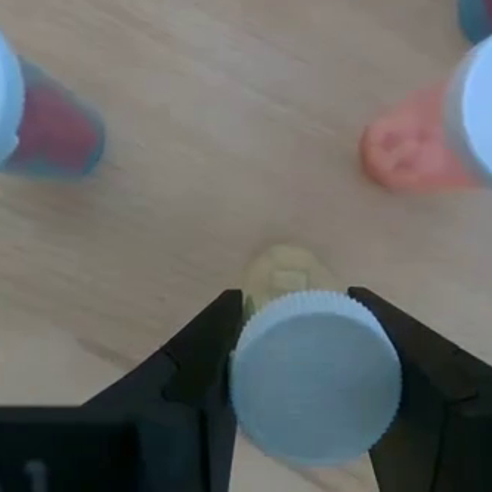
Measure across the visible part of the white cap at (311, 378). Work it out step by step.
Actual span ≈ 2.6 cm
Edges: (229, 378), (401, 378)
Span in the image = 401 − 229 = 172 px
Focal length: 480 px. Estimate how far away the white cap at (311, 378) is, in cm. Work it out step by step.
Distance from the camera = focal length × actual span ÷ span in the image = 480 × 2.6 ÷ 172 = 7.3 cm
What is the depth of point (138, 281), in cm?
13.5
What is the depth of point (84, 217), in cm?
13.4
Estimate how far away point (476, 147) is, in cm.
7.3
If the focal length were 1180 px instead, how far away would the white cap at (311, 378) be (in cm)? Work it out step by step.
Distance from the camera = focal length × actual span ÷ span in the image = 1180 × 2.6 ÷ 172 = 17.8 cm
